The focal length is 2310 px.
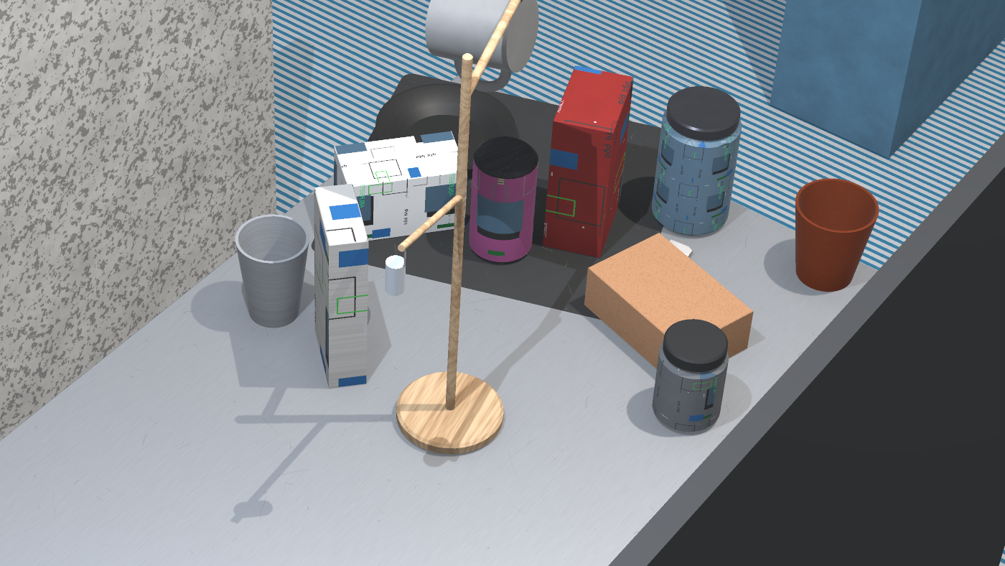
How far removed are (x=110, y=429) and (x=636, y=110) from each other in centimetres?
170.5

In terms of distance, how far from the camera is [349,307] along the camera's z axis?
2188mm

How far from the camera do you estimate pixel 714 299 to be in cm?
230.1

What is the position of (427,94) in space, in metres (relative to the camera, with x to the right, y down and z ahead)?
(-0.084, -0.210, 2.580)

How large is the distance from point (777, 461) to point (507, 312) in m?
0.724

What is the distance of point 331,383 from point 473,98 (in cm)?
46.7

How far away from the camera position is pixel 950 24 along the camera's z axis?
3.644 m

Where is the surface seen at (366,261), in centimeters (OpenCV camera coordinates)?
(-12.7, -2.0, 215.3)

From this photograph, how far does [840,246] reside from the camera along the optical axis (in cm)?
234.0

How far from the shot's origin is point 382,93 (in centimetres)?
374.4

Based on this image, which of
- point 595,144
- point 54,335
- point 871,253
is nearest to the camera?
point 595,144

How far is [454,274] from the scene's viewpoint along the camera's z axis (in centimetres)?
210.4

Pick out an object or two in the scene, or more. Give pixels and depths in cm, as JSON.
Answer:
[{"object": "can", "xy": [502, 199], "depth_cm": 233.9}]

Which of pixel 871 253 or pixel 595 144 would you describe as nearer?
pixel 595 144

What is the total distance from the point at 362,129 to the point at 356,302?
4.956ft

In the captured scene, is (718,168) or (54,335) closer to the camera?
(718,168)

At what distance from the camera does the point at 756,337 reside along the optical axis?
2339mm

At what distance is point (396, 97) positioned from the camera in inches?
101.02
